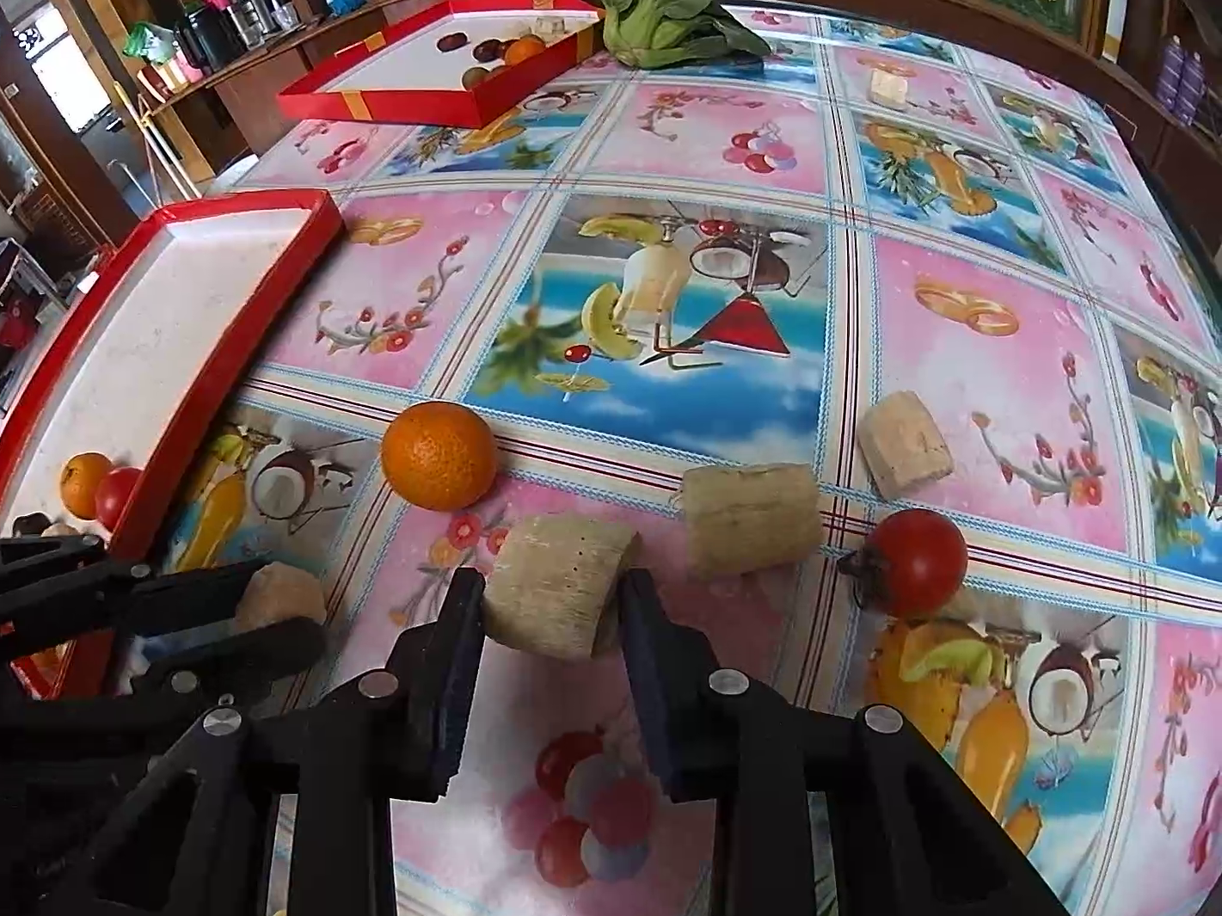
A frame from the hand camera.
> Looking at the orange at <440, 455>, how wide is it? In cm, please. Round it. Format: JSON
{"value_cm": 4}
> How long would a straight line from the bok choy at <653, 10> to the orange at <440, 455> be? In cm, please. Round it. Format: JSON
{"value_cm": 35}
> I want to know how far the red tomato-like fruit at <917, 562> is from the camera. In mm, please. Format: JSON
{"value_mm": 105}
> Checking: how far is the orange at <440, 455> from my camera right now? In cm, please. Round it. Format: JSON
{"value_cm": 15}
